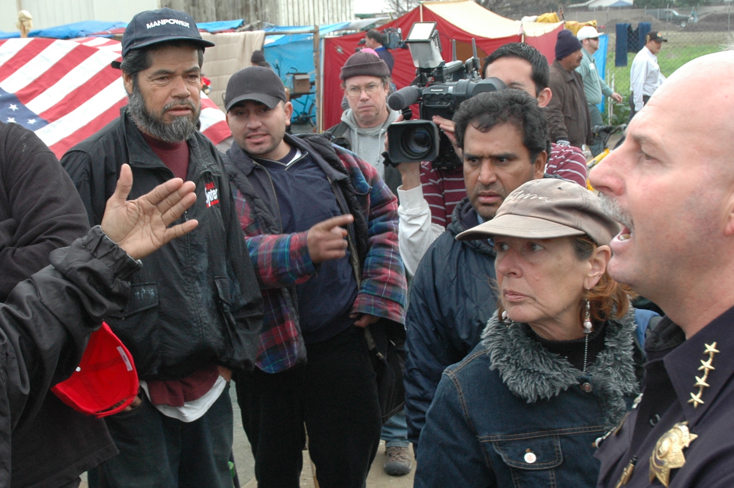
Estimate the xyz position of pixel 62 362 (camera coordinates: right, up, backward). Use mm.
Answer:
(-778, -301, -2012)

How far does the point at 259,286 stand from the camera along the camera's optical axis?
10.2 ft

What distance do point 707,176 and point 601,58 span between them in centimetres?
2123

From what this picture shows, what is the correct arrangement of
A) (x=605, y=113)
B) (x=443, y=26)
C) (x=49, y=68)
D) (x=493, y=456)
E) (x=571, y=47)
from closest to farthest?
(x=493, y=456), (x=49, y=68), (x=571, y=47), (x=443, y=26), (x=605, y=113)

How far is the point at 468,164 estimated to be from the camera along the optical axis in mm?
2960

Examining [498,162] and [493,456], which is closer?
[493,456]

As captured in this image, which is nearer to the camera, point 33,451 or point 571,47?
point 33,451

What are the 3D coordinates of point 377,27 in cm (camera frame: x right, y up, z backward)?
(18, 408, -1563)

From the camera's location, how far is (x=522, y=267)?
2061 mm

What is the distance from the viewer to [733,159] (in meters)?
1.30

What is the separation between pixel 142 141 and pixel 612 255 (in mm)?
1845

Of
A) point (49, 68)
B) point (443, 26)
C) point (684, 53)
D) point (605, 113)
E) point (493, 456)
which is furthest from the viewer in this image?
point (684, 53)

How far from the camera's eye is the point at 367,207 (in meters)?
3.59

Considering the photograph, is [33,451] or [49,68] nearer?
[33,451]

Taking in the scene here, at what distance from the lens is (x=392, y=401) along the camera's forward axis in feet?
11.8

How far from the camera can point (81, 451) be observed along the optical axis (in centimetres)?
221

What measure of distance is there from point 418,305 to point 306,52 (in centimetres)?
1024

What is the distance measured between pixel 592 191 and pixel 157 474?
169cm

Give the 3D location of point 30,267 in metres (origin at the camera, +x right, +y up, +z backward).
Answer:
(-0.93, -0.07, -2.18)

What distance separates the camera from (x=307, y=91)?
863 centimetres

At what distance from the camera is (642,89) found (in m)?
13.2

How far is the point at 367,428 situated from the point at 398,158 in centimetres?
112

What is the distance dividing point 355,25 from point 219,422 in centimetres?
1442
